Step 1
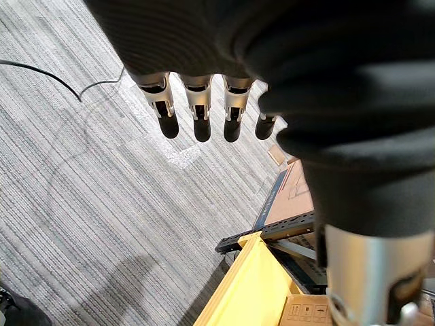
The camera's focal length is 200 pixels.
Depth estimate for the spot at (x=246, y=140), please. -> about 42.4 inches
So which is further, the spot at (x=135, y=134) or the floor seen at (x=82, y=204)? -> the spot at (x=135, y=134)
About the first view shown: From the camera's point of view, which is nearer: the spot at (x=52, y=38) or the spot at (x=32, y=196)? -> the spot at (x=32, y=196)
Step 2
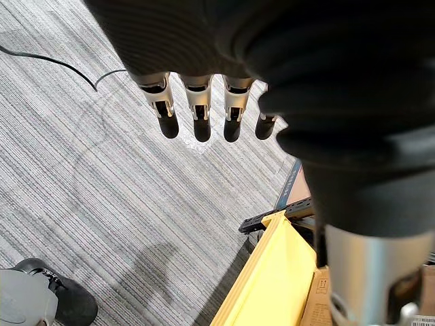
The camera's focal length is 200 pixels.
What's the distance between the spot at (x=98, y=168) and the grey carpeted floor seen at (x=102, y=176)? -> about 1.0 inches
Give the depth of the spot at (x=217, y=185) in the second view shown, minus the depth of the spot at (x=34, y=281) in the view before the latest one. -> 11.9 inches
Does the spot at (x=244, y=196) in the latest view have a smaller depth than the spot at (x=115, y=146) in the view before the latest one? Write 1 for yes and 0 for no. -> 0
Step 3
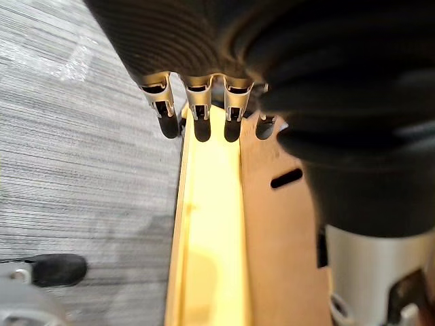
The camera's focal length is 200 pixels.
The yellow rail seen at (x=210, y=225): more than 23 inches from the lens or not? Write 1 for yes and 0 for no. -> 0
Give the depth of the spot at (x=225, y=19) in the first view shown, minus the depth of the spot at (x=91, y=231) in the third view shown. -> -18.0 inches
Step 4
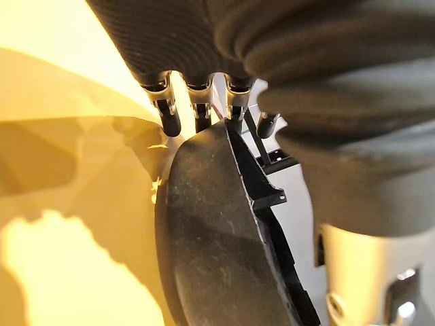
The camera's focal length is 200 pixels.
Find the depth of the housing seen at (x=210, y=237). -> about 3.8 inches
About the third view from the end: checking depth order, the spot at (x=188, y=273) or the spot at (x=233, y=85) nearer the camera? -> the spot at (x=233, y=85)
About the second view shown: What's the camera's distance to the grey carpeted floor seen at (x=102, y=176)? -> about 22.4 inches
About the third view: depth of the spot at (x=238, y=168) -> about 21.5 inches
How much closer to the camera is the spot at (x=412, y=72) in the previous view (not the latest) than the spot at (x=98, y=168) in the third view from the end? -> 21.0 inches
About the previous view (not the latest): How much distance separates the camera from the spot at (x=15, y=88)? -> about 20.7 inches
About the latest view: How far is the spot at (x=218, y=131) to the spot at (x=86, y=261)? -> about 3.7 inches
